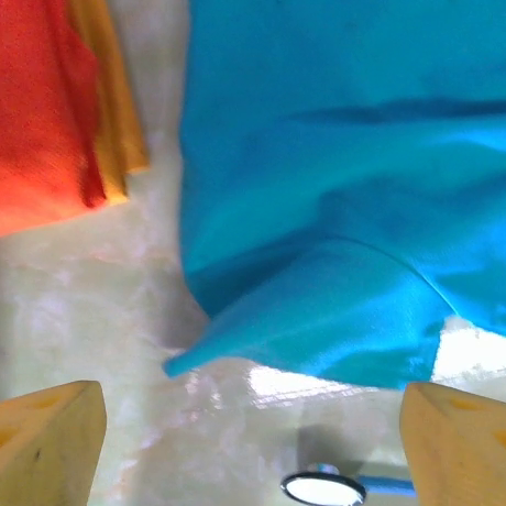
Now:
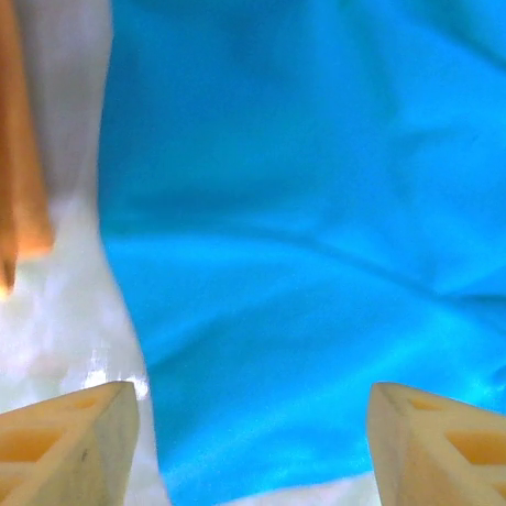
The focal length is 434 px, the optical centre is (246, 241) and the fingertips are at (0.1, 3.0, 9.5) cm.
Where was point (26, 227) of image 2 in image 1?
[131, 153]
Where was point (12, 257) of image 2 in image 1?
[124, 174]
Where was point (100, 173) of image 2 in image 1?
[184, 110]
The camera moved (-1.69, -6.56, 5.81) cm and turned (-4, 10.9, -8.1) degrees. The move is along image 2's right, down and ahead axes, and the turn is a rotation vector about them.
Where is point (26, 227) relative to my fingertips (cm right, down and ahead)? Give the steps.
Same point in image 1: (131, 153)
Lens distortion: small
Corrected for the turn = (131, 153) rotated by (4, -10.9, 8.1) degrees = (51, 90)
Parallax in y = 90 - 227 = -137 px
Pixels from centre = 90 - 241 = -151 px
Depth = (focal length · move down - pixels from centre · move ahead) / parallax = (434 · (-6.56) - (-151) · 5.81) / (-137) = (-2847.04 - (-877.31)) / (-137) = -1969.73 / (-137) = 14.4 cm
Right of the camera = (x - centre x) · depth / focal length = (26 - 246) · 14.4 / 434 = -7.3 cm
Down from the camera = (y - centre y) · depth / focal length = (227 - 241) · 14.4 / 434 = -0.5 cm
Offset = (right, down, depth) - fingertips = (-7.3, -0.5, 14.4) - (0.1, 3.0, 9.5) = (-7.4, -3.5, 4.9) cm
Between the fingers? no
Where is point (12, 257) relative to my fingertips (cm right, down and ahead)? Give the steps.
Same point in image 1: (124, 174)
Lens distortion: small
Corrected for the turn = (124, 174) rotated by (4, -10.9, 8.1) degrees = (41, 112)
Parallax in y = 112 - 257 = -145 px
Pixels from centre = 112 - 241 = -129 px
Depth = (focal length · move down - pixels from centre · move ahead) / parallax = (434 · (-6.56) - (-129) · 5.81) / (-145) = (-2847.04 - (-749.49)) / (-145) = -2097.55 / (-145) = 14.5 cm
Right of the camera = (x - centre x) · depth / focal length = (12 - 246) · 14.5 / 434 = -7.8 cm
Down from the camera = (y - centre y) · depth / focal length = (257 - 241) · 14.5 / 434 = 0.5 cm
Offset = (right, down, depth) - fingertips = (-7.8, 0.5, 14.5) - (0.1, 3.0, 9.5) = (-7.9, -2.5, 5.0) cm
Between the fingers? no
